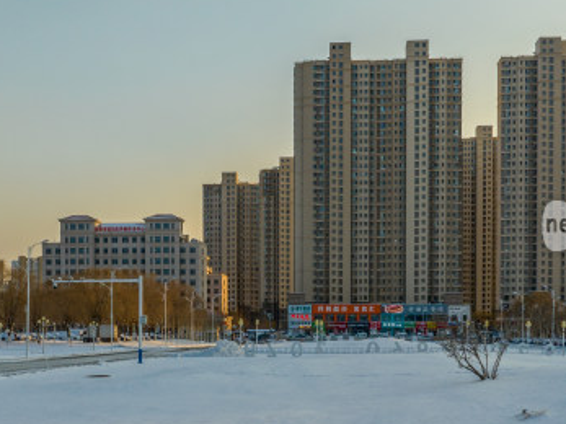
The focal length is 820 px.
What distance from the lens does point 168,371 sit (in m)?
38.2

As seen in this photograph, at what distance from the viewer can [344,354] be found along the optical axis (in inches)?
2219

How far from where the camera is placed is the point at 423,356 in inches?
1962

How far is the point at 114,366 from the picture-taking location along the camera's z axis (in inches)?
1803

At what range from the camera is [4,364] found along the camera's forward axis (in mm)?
49833
